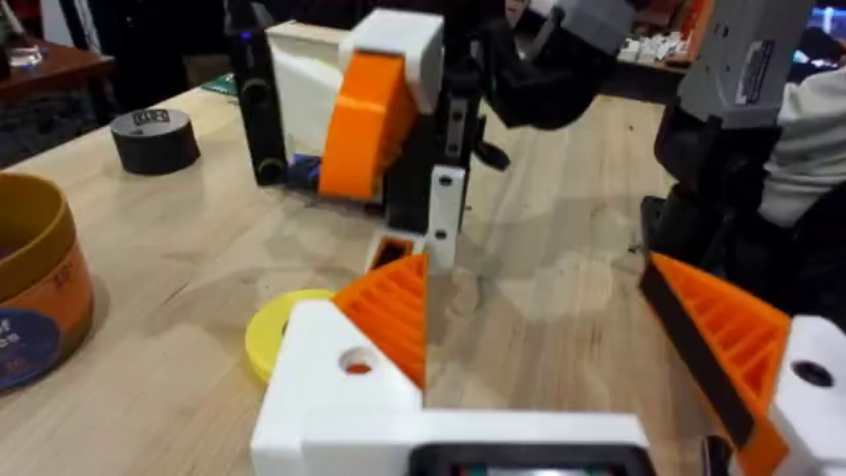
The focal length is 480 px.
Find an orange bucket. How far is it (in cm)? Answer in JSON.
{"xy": [45, 279], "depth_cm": 30.1}
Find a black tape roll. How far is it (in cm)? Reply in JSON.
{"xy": [153, 131], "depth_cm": 55.4}
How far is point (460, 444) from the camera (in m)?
0.103
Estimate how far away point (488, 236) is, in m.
0.501
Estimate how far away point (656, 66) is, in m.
1.639
